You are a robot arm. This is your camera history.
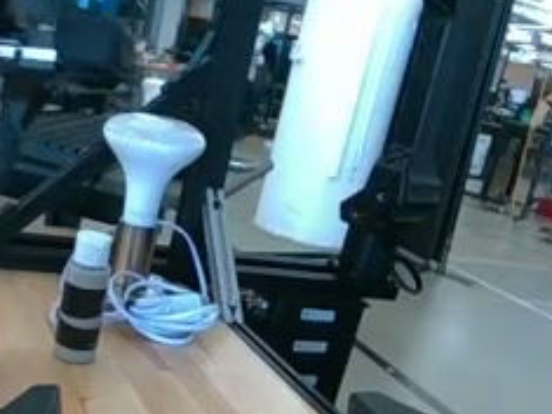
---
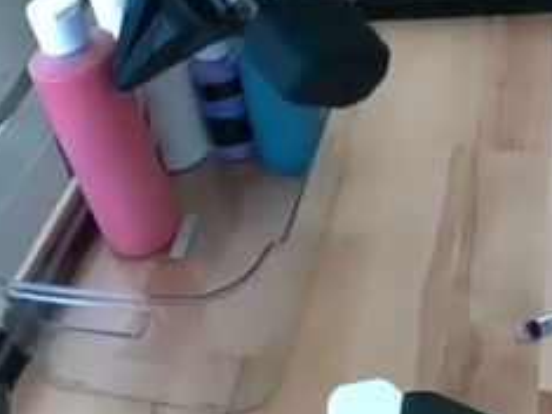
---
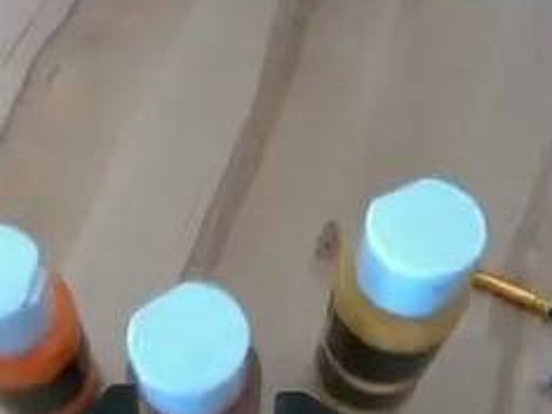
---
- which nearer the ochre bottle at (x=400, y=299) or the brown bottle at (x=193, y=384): The brown bottle
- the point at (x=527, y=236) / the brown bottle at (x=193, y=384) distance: 18 cm
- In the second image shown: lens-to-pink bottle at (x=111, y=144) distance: 42 cm
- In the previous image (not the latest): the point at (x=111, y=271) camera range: 47 cm
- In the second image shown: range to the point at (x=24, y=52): 249 cm
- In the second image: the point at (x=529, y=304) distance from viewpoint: 41 cm
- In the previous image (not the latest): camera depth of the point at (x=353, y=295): 44 cm
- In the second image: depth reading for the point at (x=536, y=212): 46 cm
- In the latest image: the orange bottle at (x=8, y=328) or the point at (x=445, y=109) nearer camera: The orange bottle at (x=8, y=328)
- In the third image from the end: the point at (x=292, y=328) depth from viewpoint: 101 cm
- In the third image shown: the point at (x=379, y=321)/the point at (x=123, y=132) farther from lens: The point at (x=123, y=132)
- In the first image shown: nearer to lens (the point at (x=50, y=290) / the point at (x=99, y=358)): The point at (x=99, y=358)
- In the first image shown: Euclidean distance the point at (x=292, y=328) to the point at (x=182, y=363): 44 cm
